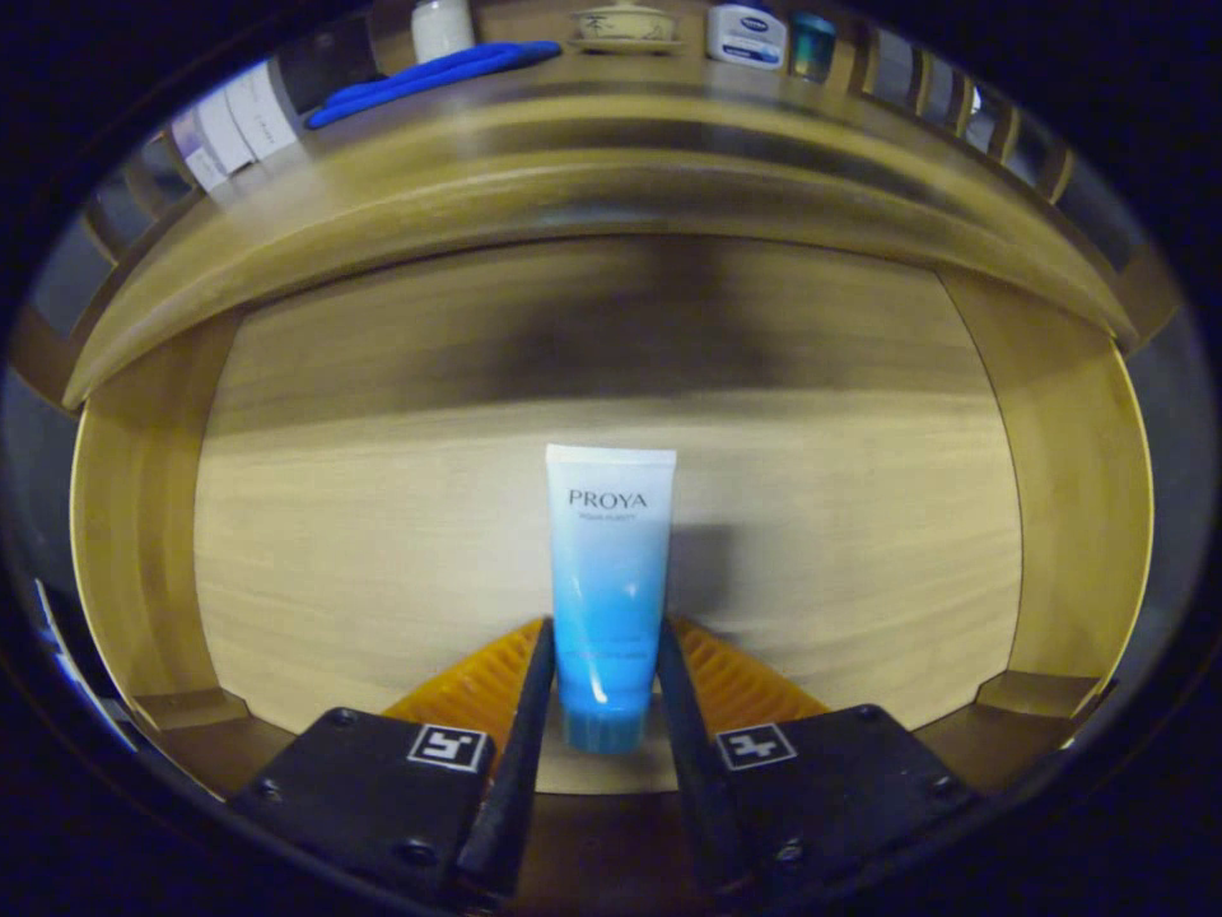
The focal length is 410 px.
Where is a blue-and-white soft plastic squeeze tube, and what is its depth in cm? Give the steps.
Pixel: (609, 573)
Edge pixels: (553, 598), (663, 603)
Apparent size = √((663 − 553)² + (603 − 598)²) = 110 px
Real size ≈ 3.1 cm
Distance from the camera = focal length × real size ÷ apparent size = 410 × 3.1 ÷ 110 = 11.6 cm
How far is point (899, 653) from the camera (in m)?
0.125
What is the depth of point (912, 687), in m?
0.122
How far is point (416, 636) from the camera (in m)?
0.133
